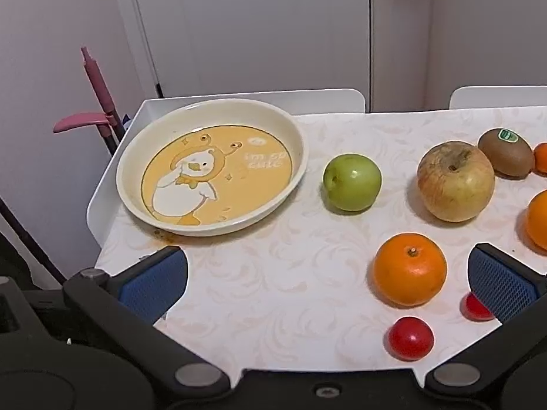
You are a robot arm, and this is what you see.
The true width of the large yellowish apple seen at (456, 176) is seven centimetres.
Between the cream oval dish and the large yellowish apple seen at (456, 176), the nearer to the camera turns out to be the large yellowish apple.
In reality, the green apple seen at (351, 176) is five centimetres wide.
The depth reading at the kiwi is forty-three centimetres.
